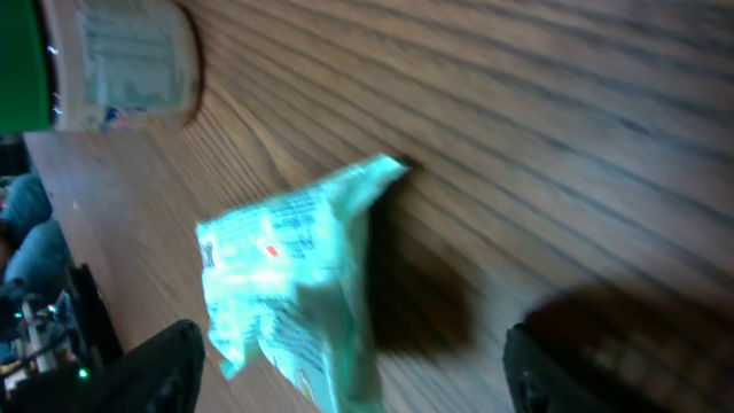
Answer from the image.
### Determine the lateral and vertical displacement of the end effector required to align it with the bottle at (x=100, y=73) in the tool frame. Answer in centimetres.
Left 11.1 cm / up 5.7 cm.

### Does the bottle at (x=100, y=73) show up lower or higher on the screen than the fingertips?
Higher.

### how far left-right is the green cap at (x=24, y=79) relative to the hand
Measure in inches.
Left 5.1 in.

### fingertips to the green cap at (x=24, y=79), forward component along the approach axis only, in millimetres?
74 mm.

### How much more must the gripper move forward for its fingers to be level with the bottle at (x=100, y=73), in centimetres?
9.1 cm.

